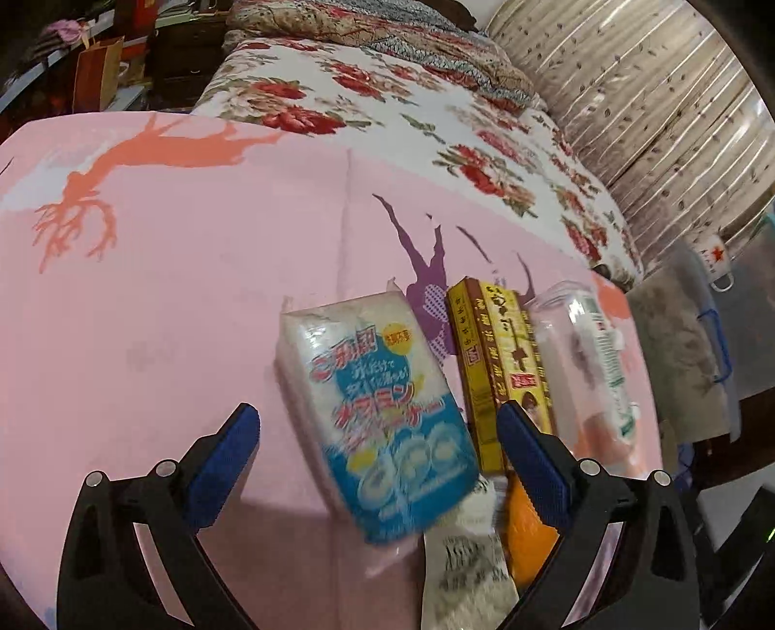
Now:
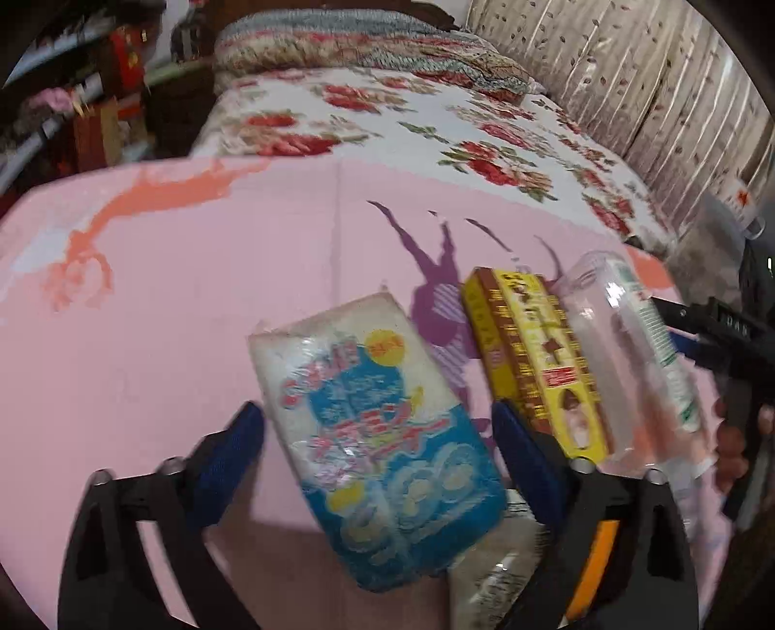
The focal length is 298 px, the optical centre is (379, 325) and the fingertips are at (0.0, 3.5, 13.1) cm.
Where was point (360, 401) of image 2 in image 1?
[376, 381]
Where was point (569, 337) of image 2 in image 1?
[534, 348]
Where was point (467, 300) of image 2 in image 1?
[452, 303]
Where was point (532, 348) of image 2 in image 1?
[503, 354]
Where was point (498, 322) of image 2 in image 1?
[479, 328]
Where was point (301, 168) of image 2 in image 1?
[313, 149]
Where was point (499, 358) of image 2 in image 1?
[476, 358]
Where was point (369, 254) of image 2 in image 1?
[373, 247]
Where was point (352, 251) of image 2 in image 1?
[358, 242]
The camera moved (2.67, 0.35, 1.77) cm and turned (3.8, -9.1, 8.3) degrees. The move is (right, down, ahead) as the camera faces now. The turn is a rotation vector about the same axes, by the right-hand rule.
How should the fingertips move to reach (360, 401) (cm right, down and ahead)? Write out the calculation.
Match in image 1: (376, 381)
Lens distortion: small
Without the rotation = (376, 381) rotated by (-3.8, 9.1, -8.3) degrees = (434, 399)
Shift in x = 434 - 360 = 74 px
Pixels from centre = 434 - 379 = 55 px
Depth = (focal length * move right - pixels from centre * move ahead) / shift = (298 * 2.67 - 55 * 1.77) / 74 = (795.66 - 97.35) / 74 = 698.31 / 74 = 9.4 cm
Right of the camera = (x - centre x) * depth / focal length = (360 - 379) * 9.4 / 298 = -0.6 cm
Down from the camera = (y - centre y) * depth / focal length = (401 - 325) * 9.4 / 298 = 2.4 cm
Offset = (right, down, depth) - fingertips = (-0.6, 2.4, 9.4) - (0.0, 3.5, 13.1) = (-0.6, -1.1, -3.7) cm
Between the fingers? no
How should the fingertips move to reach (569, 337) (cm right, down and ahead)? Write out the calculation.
Match in image 1: (534, 348)
Lens distortion: too large to triangulate
Estimated depth ≈ 14.8 cm
Right of the camera ≈ 11.1 cm
Down from the camera ≈ 0.7 cm
Offset = (right, down, depth) - fingertips = (11.1, 0.7, 14.8) - (0.0, 3.5, 13.1) = (11.1, -2.8, 1.7) cm
Between the fingers? no
